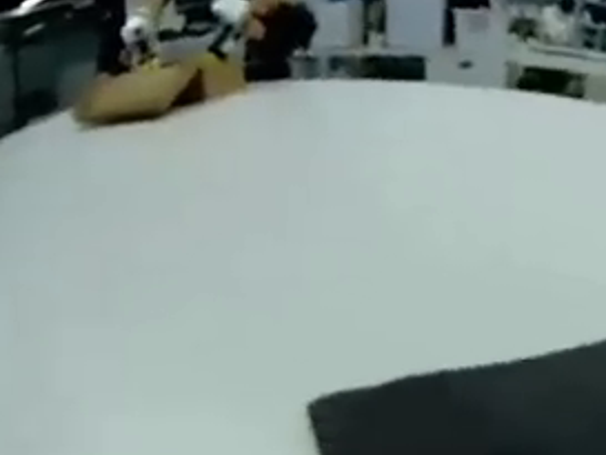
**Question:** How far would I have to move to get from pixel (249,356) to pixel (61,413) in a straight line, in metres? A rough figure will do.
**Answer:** 0.10 m.

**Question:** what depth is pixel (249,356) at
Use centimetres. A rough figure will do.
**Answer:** 23 cm.

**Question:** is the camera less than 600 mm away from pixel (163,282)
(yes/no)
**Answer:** Yes.

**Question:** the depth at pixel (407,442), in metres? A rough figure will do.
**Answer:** 0.16 m.

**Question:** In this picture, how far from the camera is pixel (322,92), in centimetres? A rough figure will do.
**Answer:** 105 cm.

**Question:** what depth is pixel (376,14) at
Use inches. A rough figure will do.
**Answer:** 109 in.

